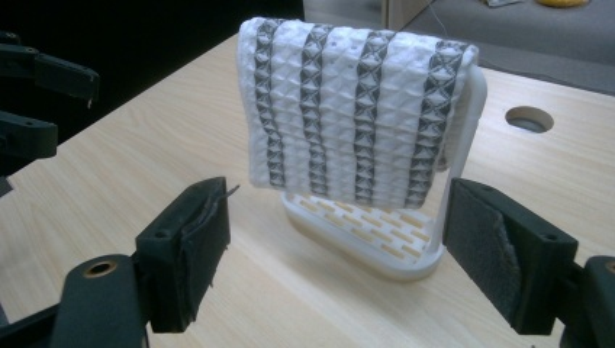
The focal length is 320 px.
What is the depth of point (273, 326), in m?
0.265
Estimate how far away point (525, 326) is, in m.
0.070
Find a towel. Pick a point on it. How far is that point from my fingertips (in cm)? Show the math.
Where the fingertips would meet: at (331, 192), depth ≈ 11.2 cm
Towel: at (353, 90), depth ≈ 17.2 cm
Forward = object depth − fingertip depth = 17.2 − 11.2 = 6.0 cm
Right of the fingertips ≈ 1.6 cm
Down from the fingertips ≈ -5.2 cm
Distance = √(forward² + right² + down²) = √(6.0² + 1.6² + (-5.2)²) = 8.1 cm
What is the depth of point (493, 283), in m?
0.077
